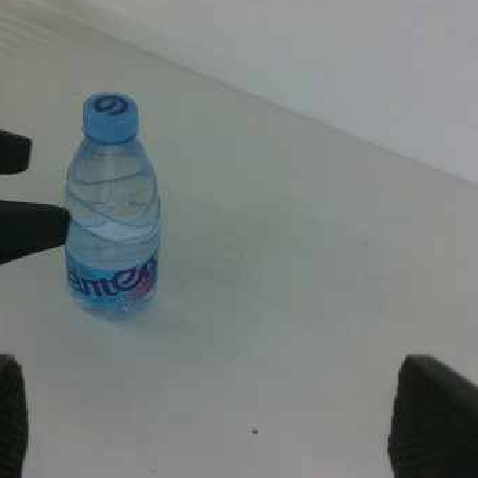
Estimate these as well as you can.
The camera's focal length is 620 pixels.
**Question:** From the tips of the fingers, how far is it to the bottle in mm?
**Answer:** 273mm

